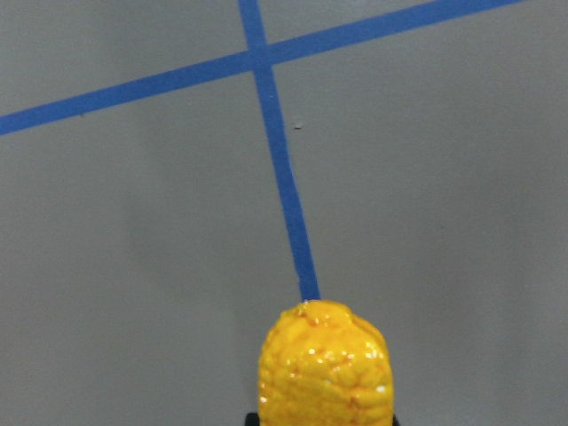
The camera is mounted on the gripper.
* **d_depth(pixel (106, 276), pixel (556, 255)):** 35 mm
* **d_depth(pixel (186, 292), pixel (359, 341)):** 95 mm
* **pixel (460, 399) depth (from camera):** 209 mm
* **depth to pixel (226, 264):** 221 mm
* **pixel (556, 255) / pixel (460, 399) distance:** 87 mm
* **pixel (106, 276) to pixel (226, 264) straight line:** 71 mm
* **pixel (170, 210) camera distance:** 223 mm
